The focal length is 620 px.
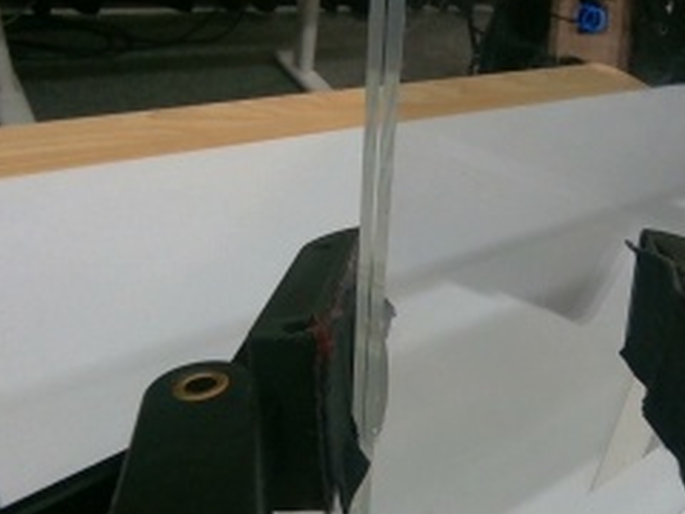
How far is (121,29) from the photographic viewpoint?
2.062m

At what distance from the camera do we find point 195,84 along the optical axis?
186.4 cm

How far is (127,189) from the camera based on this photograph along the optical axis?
0.323m

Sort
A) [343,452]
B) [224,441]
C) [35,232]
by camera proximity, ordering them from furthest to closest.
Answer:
[35,232]
[343,452]
[224,441]

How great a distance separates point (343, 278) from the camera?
3.43 inches

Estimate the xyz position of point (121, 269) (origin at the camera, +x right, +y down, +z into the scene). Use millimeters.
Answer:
(-91, 5, 279)

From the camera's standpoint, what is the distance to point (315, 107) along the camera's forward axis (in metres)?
0.462

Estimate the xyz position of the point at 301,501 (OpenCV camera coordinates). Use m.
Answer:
(-0.005, 0.030, 0.078)

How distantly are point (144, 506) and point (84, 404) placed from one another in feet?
0.611

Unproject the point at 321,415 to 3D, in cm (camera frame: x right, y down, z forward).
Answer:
(-0.2, 1.9, 7.5)

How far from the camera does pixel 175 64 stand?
1.941 m

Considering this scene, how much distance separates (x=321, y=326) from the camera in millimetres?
75

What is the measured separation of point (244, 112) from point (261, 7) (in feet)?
6.766

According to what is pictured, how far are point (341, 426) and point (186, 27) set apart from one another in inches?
90.17

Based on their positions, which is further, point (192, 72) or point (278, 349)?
point (192, 72)

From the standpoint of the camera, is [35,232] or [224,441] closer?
[224,441]

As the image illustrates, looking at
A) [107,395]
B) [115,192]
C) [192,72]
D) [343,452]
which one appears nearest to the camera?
[343,452]

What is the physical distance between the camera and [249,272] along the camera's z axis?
0.286 meters

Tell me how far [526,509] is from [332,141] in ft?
0.820

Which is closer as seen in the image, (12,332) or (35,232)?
(12,332)

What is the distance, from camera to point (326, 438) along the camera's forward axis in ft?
0.251

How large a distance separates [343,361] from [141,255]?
0.223 metres

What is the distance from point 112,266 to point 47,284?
0.025 metres
